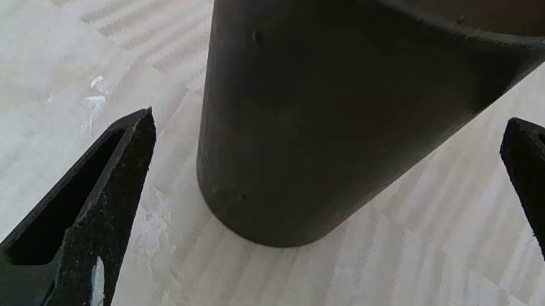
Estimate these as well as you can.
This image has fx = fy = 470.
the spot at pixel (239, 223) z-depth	17.4 cm.
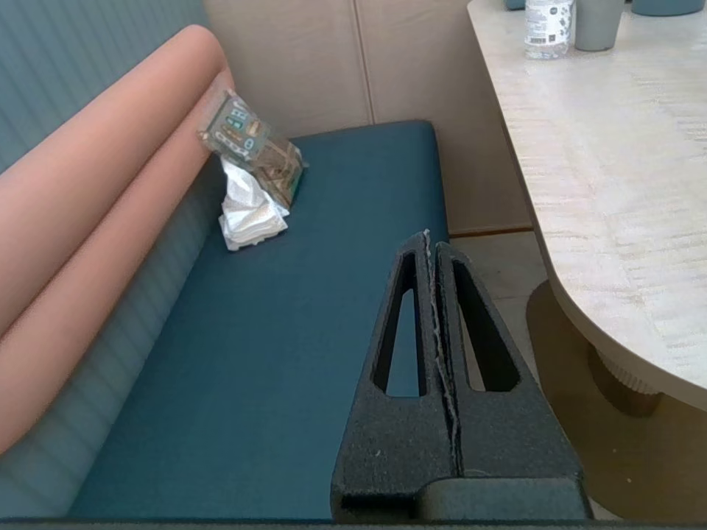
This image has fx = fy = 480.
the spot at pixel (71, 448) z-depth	69.1 cm.
